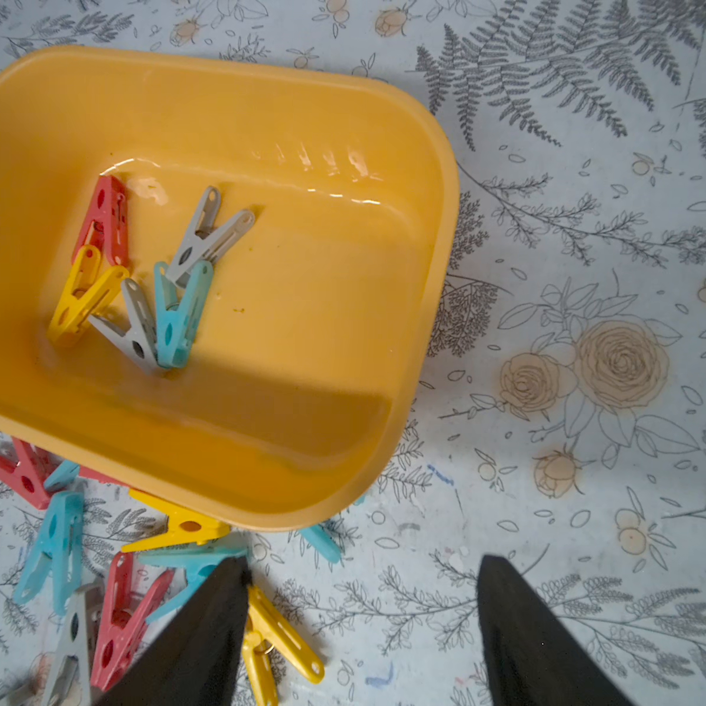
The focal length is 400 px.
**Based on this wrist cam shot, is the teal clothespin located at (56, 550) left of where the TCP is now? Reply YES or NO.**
YES

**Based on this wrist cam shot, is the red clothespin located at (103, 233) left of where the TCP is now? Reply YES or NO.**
YES

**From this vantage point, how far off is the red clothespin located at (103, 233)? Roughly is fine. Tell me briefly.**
It's roughly 24 centimeters from the lens.

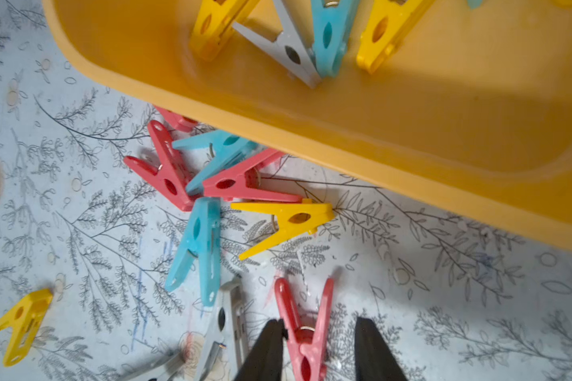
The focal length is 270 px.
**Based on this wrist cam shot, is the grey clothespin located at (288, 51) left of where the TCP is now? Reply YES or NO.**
YES

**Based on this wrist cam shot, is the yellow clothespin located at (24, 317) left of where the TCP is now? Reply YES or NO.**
YES

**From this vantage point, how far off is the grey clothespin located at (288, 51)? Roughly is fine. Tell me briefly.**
It's roughly 14 centimeters from the lens.

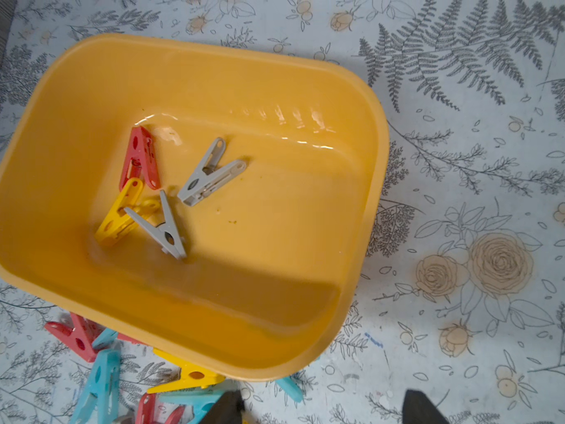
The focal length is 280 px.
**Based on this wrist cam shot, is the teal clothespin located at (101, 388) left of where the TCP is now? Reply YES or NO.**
YES

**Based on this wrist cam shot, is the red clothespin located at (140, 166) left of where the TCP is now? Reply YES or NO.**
YES

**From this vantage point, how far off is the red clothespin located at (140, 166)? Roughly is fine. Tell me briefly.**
It's roughly 24 centimeters from the lens.

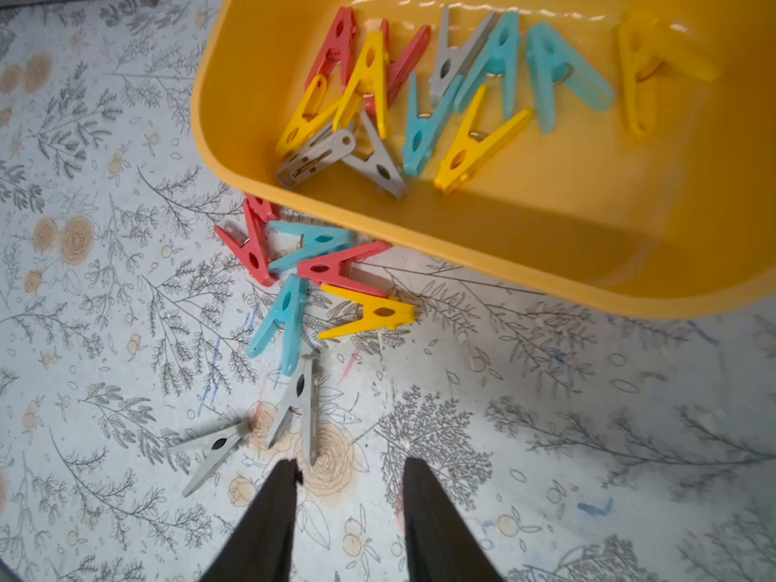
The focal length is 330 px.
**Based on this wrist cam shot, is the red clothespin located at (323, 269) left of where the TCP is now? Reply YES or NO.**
YES

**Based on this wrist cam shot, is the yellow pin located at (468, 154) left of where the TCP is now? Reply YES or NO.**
NO

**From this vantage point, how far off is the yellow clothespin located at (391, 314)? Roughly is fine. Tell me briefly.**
It's roughly 19 centimeters from the lens.

